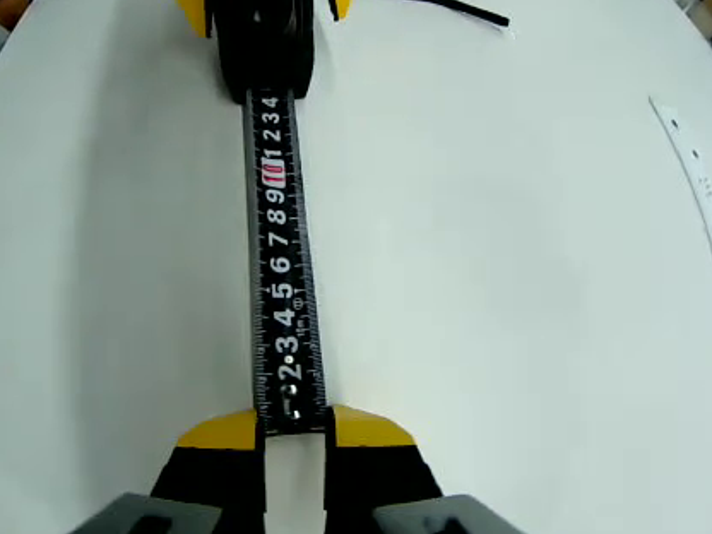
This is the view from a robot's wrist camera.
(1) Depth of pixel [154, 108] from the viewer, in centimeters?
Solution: 15.6
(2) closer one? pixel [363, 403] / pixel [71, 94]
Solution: pixel [363, 403]
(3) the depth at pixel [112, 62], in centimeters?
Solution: 16.3
